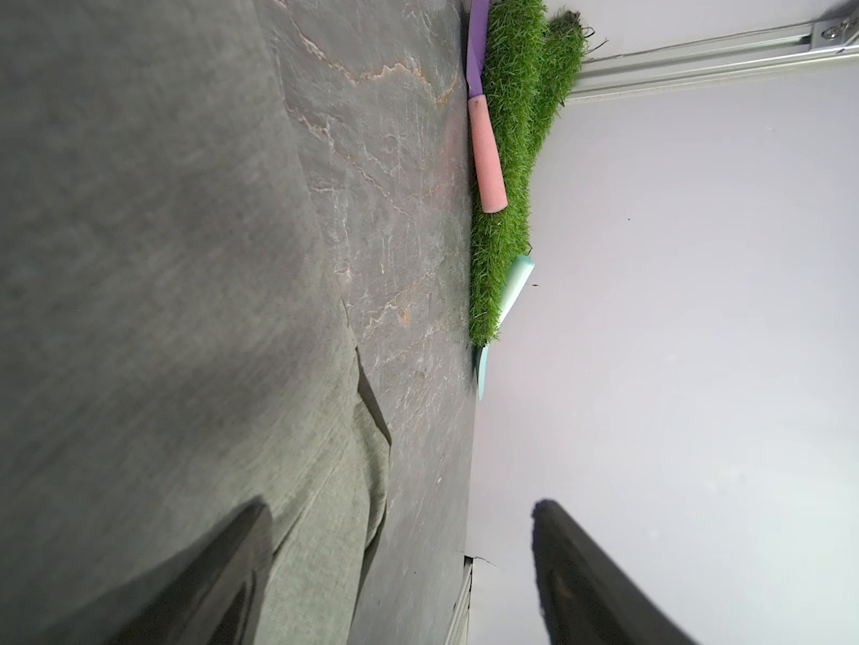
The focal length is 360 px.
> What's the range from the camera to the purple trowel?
Around 35.6 centimetres.
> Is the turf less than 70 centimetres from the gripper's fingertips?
yep
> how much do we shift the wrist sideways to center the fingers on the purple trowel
Probably 9.2 centimetres right.
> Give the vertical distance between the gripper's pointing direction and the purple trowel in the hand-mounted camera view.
Estimate: 6.9 centimetres up.
